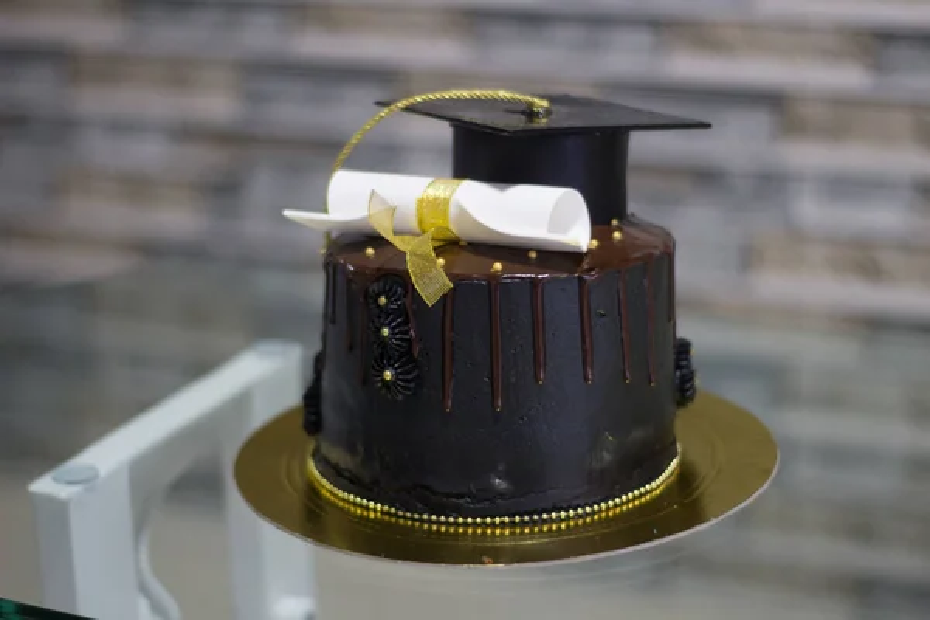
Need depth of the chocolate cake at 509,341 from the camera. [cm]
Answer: 82.9 cm from the camera.
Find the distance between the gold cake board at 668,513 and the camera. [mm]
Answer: Approximately 851 mm.
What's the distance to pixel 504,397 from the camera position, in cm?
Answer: 83.4 cm, roughly.
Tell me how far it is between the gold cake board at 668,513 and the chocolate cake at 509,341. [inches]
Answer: Somewhere around 4.4 in.
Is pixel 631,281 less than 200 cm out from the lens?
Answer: Yes.
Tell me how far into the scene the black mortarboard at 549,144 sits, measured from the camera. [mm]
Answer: Roughly 868 mm from the viewpoint.
